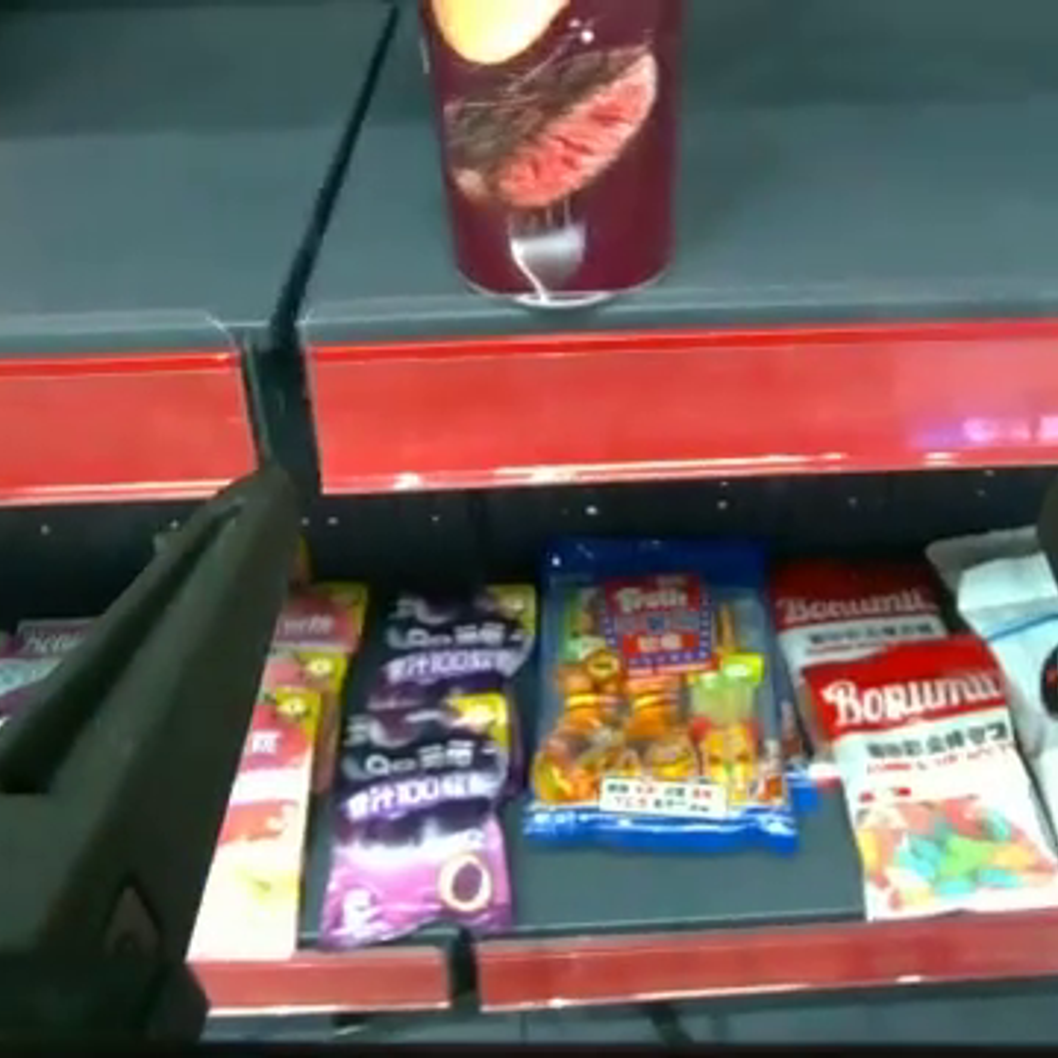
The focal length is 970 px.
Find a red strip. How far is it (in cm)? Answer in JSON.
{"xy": [1033, 944], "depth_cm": 57.6}
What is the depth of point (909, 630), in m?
0.666
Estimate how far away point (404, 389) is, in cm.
25.8
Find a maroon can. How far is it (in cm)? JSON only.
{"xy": [551, 69], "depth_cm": 22.0}
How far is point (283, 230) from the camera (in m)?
0.303
